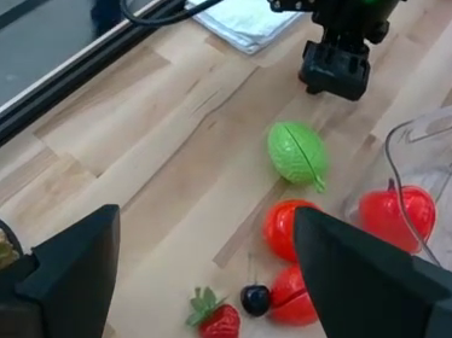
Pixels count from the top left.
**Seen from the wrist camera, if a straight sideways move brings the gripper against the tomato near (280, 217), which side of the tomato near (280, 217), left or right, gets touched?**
left

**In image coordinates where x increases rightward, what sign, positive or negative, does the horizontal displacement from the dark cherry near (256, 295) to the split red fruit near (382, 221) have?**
positive

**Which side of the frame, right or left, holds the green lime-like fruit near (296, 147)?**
right

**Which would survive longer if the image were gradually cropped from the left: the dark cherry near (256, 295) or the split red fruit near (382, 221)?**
the split red fruit

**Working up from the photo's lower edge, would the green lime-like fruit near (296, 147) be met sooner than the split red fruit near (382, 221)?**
no

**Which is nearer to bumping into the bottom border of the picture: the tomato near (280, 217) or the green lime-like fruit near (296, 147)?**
the tomato

